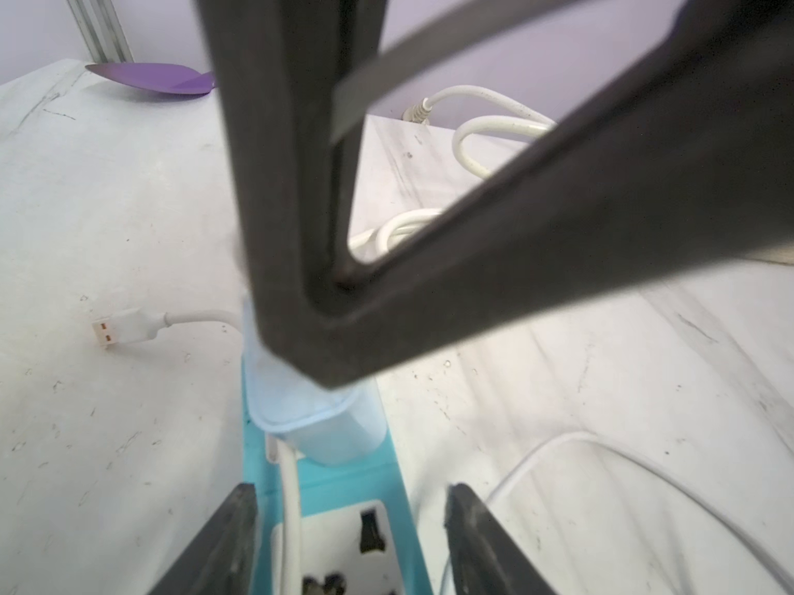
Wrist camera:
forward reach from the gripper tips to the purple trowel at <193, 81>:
14.1 inches.
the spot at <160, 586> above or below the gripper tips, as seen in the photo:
Below.
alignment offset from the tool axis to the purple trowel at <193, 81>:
Left 6.7 inches and up 4.7 inches.
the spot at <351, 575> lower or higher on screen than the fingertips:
Lower.
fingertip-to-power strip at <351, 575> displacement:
Left 0.1 inches, down 0.3 inches and back 0.5 inches.
